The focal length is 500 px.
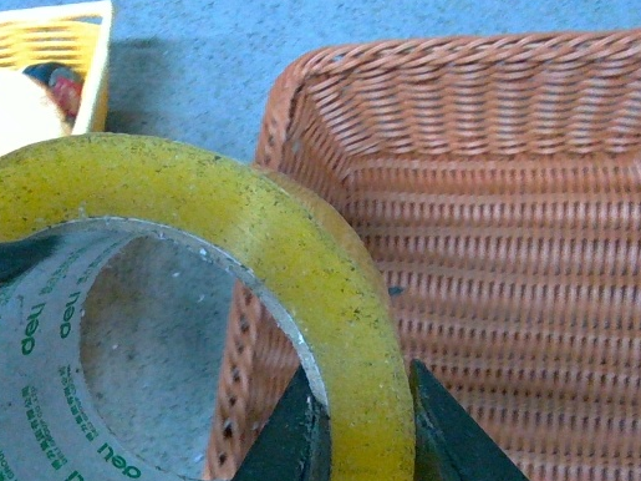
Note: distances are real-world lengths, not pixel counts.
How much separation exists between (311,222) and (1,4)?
18.53 inches

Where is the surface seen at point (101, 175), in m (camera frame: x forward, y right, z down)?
(0.086, -0.038, -0.011)

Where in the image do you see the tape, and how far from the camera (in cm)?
(218,207), 8.4 cm

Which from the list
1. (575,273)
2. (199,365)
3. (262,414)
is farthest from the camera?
(199,365)

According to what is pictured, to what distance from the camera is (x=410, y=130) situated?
0.28 meters

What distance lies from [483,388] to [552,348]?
1.52 inches

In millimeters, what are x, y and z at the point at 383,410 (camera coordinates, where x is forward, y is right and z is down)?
(83, 11, 29)

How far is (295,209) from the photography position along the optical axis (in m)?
0.08

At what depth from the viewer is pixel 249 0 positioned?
37.1cm

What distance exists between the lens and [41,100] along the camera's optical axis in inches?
10.79

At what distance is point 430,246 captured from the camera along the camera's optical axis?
10.55 inches

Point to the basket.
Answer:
[468, 52]

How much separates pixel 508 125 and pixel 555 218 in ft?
0.18

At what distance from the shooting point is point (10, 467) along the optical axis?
105mm

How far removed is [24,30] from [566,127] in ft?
1.09

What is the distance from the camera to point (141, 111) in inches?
13.71

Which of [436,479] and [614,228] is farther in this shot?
[614,228]

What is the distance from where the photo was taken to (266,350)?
215 millimetres

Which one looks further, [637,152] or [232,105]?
[232,105]
